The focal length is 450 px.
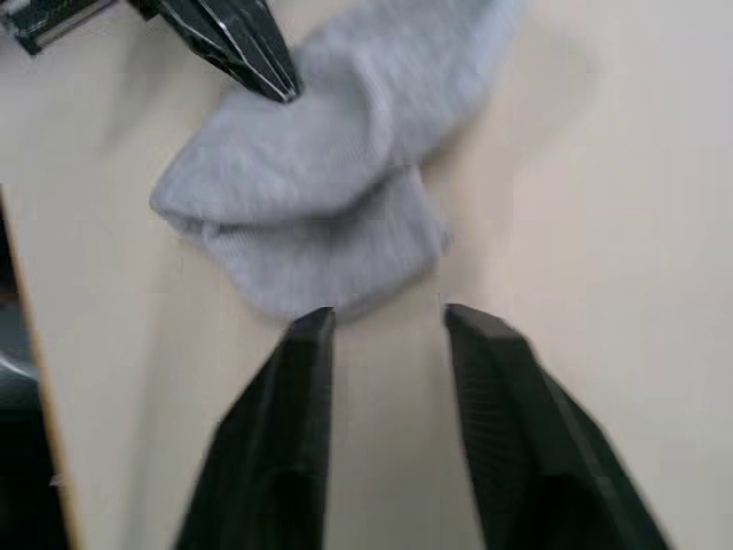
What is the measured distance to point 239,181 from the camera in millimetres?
137

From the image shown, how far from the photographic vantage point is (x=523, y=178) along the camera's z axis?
5.26 inches

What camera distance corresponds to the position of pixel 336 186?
127mm

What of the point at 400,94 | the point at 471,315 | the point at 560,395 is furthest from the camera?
the point at 400,94

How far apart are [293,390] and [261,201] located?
78mm

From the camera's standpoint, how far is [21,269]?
7.90 inches

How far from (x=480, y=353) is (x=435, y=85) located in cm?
8.3

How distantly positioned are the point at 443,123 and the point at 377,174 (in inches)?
0.95

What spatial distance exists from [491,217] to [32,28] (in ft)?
0.546

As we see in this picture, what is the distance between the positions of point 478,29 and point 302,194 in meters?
0.071

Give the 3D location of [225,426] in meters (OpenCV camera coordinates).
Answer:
(-0.022, 0.023, 0.068)

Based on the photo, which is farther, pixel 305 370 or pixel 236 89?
pixel 236 89

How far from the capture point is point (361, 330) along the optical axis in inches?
4.98

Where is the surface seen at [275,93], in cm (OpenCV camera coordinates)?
(-3.2, -6.2, 15.4)

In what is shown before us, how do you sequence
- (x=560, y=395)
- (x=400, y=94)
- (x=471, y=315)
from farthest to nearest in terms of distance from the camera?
(x=400, y=94) → (x=471, y=315) → (x=560, y=395)

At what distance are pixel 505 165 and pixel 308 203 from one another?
6.1 cm

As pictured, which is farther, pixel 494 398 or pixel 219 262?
pixel 219 262

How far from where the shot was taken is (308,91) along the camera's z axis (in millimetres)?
154

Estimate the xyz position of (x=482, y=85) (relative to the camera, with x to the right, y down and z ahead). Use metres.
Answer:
(0.033, -0.054, 0.128)

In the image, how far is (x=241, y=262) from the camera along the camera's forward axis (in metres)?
0.141

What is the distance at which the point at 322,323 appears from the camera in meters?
0.087

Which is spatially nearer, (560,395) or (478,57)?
(560,395)

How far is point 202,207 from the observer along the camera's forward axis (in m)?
0.140
